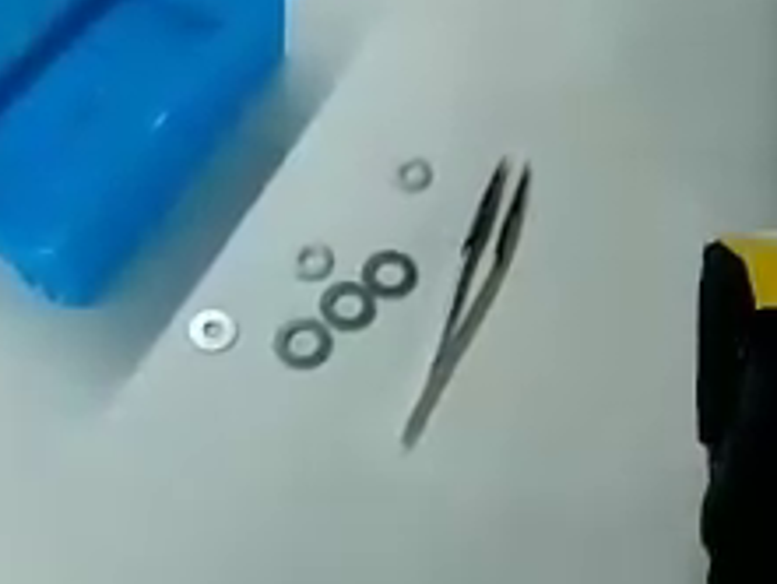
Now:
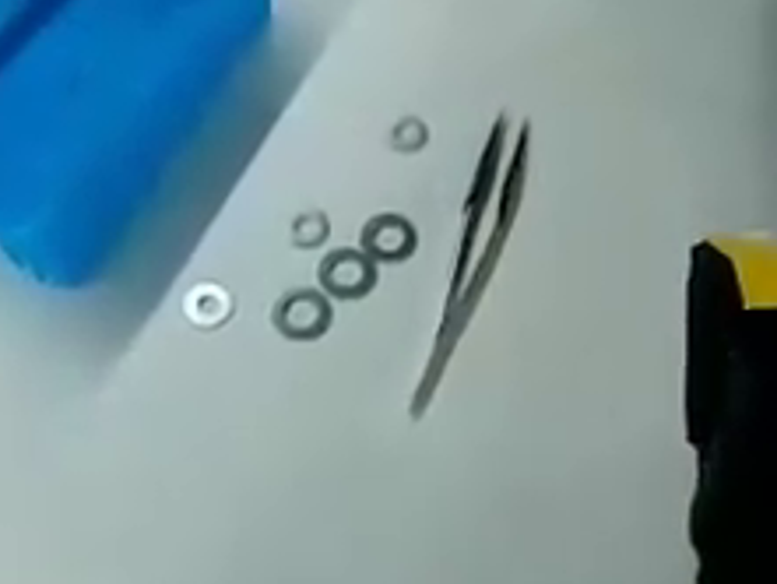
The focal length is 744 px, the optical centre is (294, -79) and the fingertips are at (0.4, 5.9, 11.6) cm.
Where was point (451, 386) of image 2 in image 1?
[444, 416]
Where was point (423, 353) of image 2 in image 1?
[418, 384]
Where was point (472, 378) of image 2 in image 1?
[466, 409]
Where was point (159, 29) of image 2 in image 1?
[176, 63]
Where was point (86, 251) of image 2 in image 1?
[96, 274]
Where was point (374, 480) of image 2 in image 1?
[369, 503]
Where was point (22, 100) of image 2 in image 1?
[39, 125]
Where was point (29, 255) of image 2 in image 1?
[42, 275]
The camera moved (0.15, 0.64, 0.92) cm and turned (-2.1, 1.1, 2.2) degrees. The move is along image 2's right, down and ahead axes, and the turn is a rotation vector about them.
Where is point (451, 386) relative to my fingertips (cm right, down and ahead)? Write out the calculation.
Match in image 1: (444, 416)
Lens distortion: too large to triangulate
Depth by eye ≈ 19.5 cm
Right of the camera ≈ 4.9 cm
Down from the camera ≈ 14.5 cm
Offset = (right, down, depth) - fingertips = (4.9, 14.5, 19.5) - (0.4, 5.9, 11.6) = (4.5, 8.6, 7.9) cm
Between the fingers? no
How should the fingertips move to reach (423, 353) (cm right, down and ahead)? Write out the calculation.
Match in image 1: (418, 384)
Lens distortion: too large to triangulate
Depth by eye ≈ 20.5 cm
Right of the camera ≈ 4.1 cm
Down from the camera ≈ 13.7 cm
Offset = (right, down, depth) - fingertips = (4.1, 13.7, 20.5) - (0.4, 5.9, 11.6) = (3.7, 7.8, 8.9) cm
Between the fingers? no
